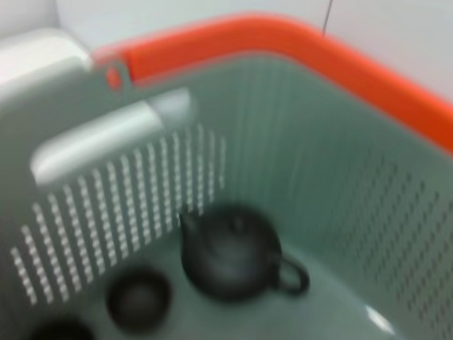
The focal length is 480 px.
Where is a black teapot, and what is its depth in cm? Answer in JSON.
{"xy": [234, 259], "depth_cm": 36.7}
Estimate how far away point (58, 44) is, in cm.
62.7
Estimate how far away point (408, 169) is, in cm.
30.7
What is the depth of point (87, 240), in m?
0.34
